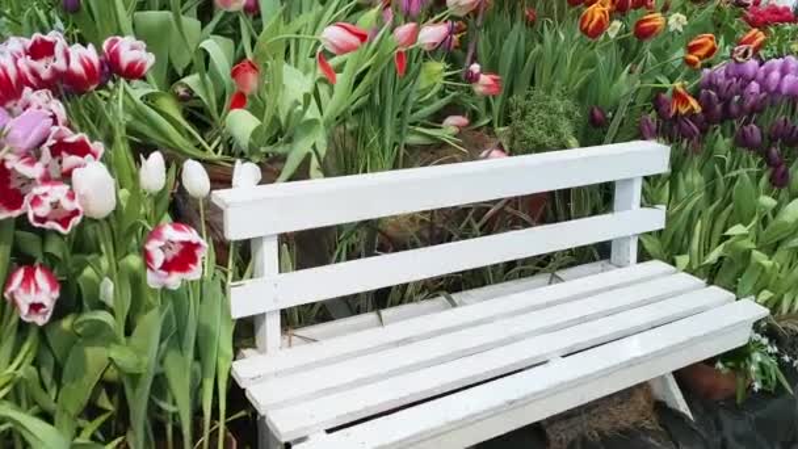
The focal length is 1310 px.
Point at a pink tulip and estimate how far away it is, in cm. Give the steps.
Position in the image: (173, 255)
Edges: (158, 288), (187, 225)
Size in pixels = √((187 - 158)² + (288 - 225)²) = 69 px
True size ≈ 13.5 cm
Distance = focal length × true size / size in pixels = 1310 × 13.5 / 69 = 256.3 cm
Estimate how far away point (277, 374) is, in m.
2.937
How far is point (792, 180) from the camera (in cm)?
377.8
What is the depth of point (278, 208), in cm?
292.5
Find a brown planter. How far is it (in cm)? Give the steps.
Position in the image: (708, 381)
Edges: (676, 373), (736, 390)
Size in pixels = √((736 - 676)² + (390 - 373)²) = 62 px
True size ≈ 16.8 cm
Distance = focal length × true size / size in pixels = 1310 × 16.8 / 62 = 355.0 cm
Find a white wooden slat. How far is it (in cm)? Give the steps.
Position in the image: (482, 366)
Edges: (273, 426), (730, 296)
Size in pixels = √((730 - 273)² + (426 - 296)²) = 475 px
True size ≈ 108.8 cm
Distance = focal length × true size / size in pixels = 1310 × 108.8 / 475 = 300.1 cm
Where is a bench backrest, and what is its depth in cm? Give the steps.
Position in the image: (418, 197)
Edges: (229, 236), (666, 170)
Size in pixels = √((666 - 229)² + (236 - 170)²) = 442 px
True size ≈ 106.7 cm
Distance = focal length × true size / size in pixels = 1310 × 106.7 / 442 = 316.2 cm
